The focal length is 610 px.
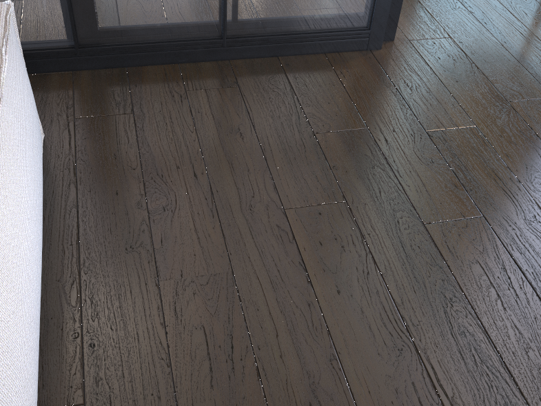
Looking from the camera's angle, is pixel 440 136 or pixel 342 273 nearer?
pixel 342 273

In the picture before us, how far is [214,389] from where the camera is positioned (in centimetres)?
104

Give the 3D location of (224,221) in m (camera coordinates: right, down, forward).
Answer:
(-0.10, 0.04, 1.35)

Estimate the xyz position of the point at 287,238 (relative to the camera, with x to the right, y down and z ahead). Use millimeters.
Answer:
(36, 76, 1320)

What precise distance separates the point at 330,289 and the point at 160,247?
1.20 ft

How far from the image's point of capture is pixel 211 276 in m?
1.23

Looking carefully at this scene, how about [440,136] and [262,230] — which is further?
[440,136]

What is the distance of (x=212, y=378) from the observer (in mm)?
1060

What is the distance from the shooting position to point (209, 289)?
47.4 inches

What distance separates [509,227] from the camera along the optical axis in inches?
54.7

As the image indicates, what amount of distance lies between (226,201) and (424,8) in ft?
4.01

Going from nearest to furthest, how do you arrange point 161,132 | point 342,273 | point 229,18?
point 342,273, point 161,132, point 229,18

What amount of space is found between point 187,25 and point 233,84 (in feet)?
0.70

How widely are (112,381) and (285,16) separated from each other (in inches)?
46.8

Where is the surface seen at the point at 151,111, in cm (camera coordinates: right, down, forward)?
(-32, -24, 163)

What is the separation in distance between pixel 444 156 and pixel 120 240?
2.74 feet

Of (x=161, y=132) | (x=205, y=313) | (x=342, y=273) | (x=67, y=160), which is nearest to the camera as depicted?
(x=205, y=313)

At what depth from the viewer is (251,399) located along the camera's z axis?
1034 millimetres

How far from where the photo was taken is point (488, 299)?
123 cm

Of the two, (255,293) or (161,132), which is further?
(161,132)

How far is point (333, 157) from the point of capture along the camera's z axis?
1.54 m

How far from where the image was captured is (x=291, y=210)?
139 cm

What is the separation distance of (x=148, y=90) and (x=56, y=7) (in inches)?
12.3
